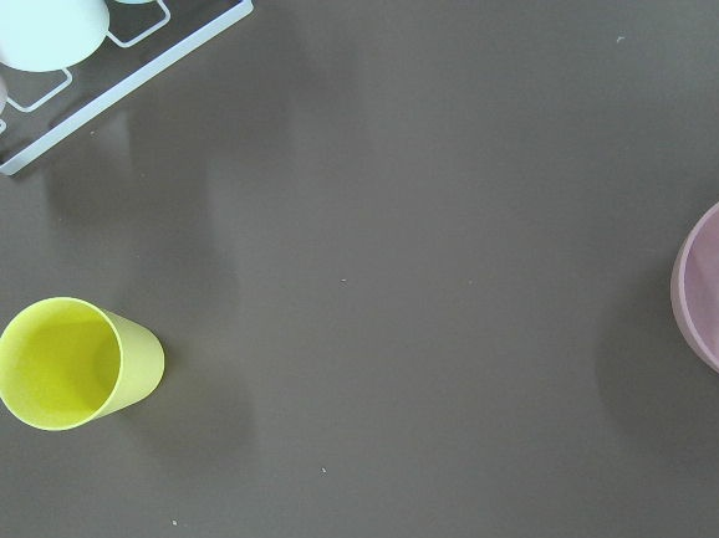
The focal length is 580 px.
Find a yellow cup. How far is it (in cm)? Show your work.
Position in the image: (69, 363)
Edges: (83, 300), (83, 424)
Size in pixels = 424 - 300 = 124 px
Actual size ≈ 7.5 cm
Distance = focal length · actual size / size in pixels = 580 · 7.5 / 124 = 35.1 cm
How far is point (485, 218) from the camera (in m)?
0.413
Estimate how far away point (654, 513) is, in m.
0.389
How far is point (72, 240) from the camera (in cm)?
41.8
